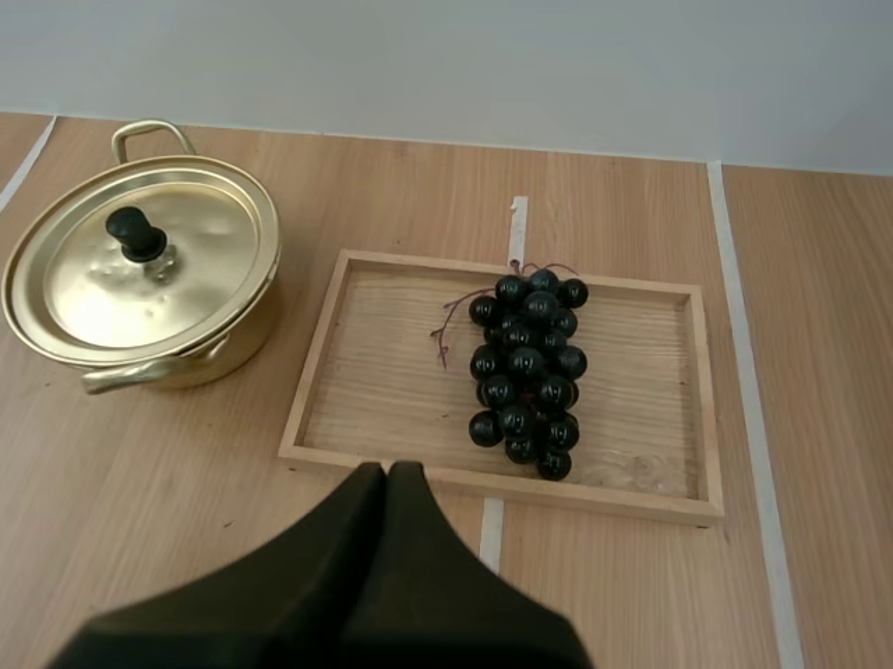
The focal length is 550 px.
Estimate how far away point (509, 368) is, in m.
0.312
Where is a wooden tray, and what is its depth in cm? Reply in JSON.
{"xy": [377, 397], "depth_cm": 36.0}
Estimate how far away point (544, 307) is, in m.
0.322
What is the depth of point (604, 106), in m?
0.436
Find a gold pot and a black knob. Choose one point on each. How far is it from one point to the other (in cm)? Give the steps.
Gold pot: pixel (137, 282), depth ≈ 32.9 cm
Black knob: pixel (144, 243), depth ≈ 32.8 cm
Gap in the image plane ≈ 2.4 cm
Depth gap = 32.9 - 32.8 = 0.1 cm
Distance = sqrt(gap in the image plane^2 + depth gap^2) = sqrt(2.4^2 + 0.1^2) = 2.4 cm
